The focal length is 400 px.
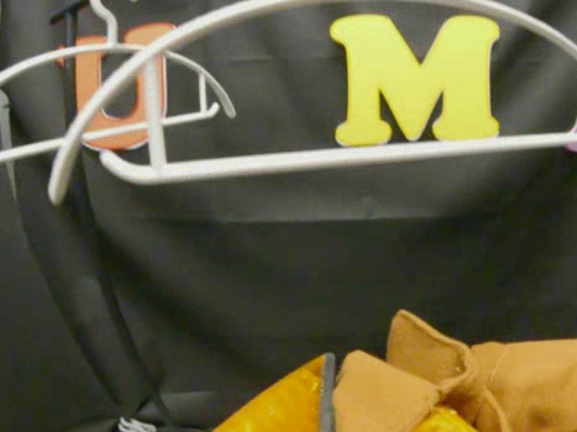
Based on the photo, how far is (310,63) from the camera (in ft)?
2.334

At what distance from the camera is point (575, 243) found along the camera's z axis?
0.723 m

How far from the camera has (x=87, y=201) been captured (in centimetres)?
44.8

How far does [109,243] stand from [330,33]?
2.257 ft

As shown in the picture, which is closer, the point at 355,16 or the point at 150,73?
the point at 150,73

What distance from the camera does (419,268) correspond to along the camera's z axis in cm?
79.2

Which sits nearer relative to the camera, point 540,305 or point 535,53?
point 535,53

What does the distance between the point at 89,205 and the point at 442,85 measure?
64.0cm

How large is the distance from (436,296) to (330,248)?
28.3 centimetres

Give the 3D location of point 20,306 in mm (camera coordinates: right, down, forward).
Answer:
(-653, 257, 768)

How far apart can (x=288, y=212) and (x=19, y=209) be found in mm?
633

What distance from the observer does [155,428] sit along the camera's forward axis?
3.276 feet

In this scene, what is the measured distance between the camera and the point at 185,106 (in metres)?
0.757

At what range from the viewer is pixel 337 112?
73.8 cm

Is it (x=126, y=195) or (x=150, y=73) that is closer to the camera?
(x=150, y=73)

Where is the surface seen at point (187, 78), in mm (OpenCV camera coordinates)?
(-213, -309, 737)

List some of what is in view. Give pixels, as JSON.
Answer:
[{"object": "white hanger", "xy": [365, 157]}, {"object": "tan garment", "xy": [545, 382]}]

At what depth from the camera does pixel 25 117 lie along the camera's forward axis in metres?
0.740
